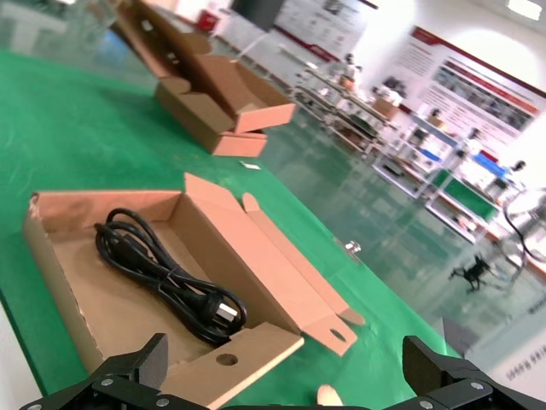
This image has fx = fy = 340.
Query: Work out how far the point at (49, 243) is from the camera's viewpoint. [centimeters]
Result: It's roughly 27.6 centimeters from the lens.
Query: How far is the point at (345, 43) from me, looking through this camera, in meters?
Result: Roughly 5.411 meters from the viewpoint.
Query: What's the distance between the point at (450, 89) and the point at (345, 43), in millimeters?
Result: About 1817 millimeters.
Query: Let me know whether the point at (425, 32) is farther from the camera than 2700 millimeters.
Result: Yes.
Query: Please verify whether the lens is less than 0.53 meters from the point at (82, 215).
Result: Yes.
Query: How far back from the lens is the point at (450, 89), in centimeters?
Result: About 474.8 centimeters from the camera.
